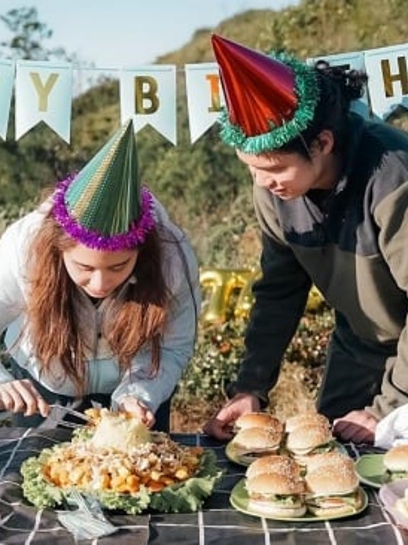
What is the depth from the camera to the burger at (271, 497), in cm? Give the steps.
Edges: (247, 495), (305, 495)
True size across the view ≈ 11.6 cm
Apparent size = 305 − 247 = 58 px
Focal length ≈ 1060 px
Distance = focal length × true size / apparent size = 1060 × 11.6 / 58 = 212.0 cm
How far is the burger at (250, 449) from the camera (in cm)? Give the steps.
Edges: (227, 457), (281, 431)
True size across the view ≈ 13.8 cm
Apparent size = √((281 − 227)² + (457 − 431)²) = 60 px
Distance = focal length × true size / apparent size = 1060 × 13.8 / 60 = 243.8 cm
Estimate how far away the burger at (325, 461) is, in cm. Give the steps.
Edges: (299, 465), (349, 455)
True size across the view ≈ 10.5 cm
Apparent size = √((349 − 299)² + (465 − 455)²) = 51 px
Distance = focal length × true size / apparent size = 1060 × 10.5 / 51 = 218.2 cm
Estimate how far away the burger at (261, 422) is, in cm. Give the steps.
Edges: (235, 422), (282, 423)
True size across the view ≈ 11.3 cm
Apparent size = √((282 − 235)² + (423 − 422)²) = 47 px
Distance = focal length × true size / apparent size = 1060 × 11.3 / 47 = 254.9 cm
